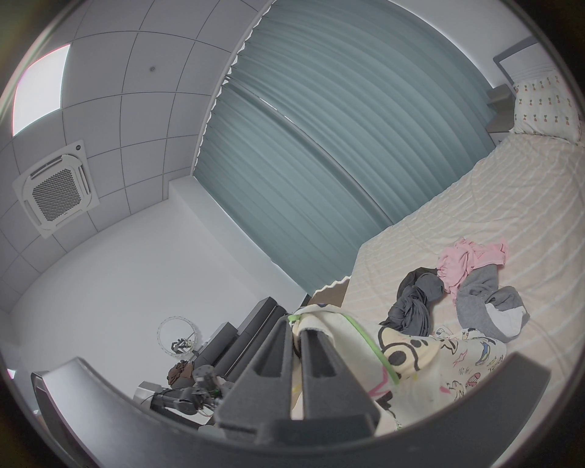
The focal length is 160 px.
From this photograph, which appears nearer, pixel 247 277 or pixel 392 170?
pixel 392 170

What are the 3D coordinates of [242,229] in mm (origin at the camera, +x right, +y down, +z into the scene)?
(-772, -80, 2411)

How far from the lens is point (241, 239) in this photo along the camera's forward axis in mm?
2326

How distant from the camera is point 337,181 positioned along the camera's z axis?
1454 millimetres

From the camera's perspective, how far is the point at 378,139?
1.120 m

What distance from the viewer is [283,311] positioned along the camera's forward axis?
82.08 inches

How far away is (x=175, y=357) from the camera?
4.152ft

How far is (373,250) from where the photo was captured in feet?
3.822

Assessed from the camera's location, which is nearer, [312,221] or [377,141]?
[377,141]

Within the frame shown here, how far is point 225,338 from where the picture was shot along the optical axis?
4.889 feet

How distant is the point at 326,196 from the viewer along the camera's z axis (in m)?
1.600

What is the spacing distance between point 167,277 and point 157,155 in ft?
5.348

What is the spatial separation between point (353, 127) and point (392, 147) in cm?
38.2

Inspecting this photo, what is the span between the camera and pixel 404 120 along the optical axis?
94.2 centimetres

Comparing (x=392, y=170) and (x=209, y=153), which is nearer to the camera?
(x=392, y=170)

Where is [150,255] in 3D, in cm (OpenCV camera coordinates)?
(-198.7, 29.5, 173.0)

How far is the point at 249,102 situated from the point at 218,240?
1.801m

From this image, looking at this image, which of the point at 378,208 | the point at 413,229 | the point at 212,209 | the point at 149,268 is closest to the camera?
the point at 413,229

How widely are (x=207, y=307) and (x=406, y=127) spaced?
9.607ft

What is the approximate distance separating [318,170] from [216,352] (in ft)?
7.195

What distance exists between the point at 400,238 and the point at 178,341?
2.497m

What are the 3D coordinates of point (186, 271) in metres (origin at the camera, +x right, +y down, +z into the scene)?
(-1.491, 0.524, 1.933)

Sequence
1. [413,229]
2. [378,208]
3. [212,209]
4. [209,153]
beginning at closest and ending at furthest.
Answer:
[413,229], [378,208], [209,153], [212,209]
